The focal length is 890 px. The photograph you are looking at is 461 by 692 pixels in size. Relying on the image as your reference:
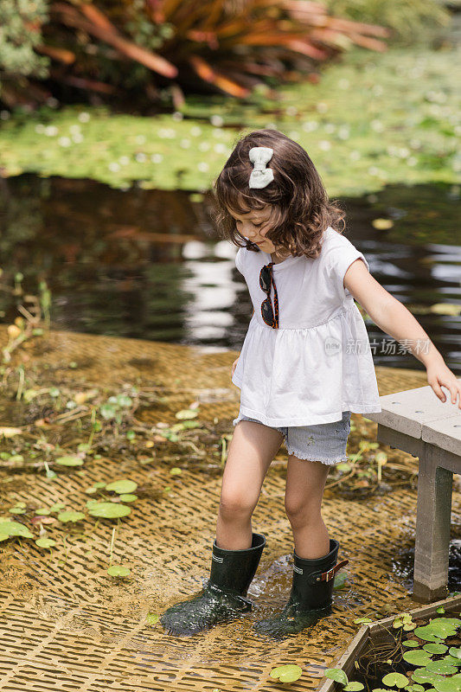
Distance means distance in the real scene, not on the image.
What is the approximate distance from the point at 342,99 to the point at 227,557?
30.8ft

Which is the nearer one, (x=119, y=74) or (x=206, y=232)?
(x=206, y=232)

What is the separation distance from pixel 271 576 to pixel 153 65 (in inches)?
315

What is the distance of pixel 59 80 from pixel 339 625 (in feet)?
30.0

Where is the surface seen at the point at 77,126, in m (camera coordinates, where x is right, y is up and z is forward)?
(-1.56, 2.23, 9.04)

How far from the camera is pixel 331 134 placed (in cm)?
867

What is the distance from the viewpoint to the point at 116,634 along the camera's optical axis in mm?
2115

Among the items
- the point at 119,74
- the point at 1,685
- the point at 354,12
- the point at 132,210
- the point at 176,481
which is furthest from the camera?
the point at 354,12

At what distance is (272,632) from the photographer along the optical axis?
6.94 ft

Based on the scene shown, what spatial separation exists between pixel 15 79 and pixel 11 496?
7.71 metres

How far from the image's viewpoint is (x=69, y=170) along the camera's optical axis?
24.8 feet

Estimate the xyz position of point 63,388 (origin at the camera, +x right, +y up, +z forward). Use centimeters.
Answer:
(-66, -17, 354)

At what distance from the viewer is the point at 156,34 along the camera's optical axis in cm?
995

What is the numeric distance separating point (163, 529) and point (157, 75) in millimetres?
9093

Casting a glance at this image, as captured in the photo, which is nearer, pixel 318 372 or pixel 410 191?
pixel 318 372

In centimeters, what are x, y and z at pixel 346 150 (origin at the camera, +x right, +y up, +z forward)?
(105, 178, 806)

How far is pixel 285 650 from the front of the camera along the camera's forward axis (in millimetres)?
2049

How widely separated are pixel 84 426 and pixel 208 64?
8.53 metres

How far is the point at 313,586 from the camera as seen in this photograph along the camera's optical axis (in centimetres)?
215

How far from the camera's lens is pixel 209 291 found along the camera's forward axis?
4.92 m

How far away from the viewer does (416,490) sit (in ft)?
9.42

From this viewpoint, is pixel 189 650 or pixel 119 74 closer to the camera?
pixel 189 650

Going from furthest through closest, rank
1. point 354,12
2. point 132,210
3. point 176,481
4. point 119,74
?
point 354,12 → point 119,74 → point 132,210 → point 176,481
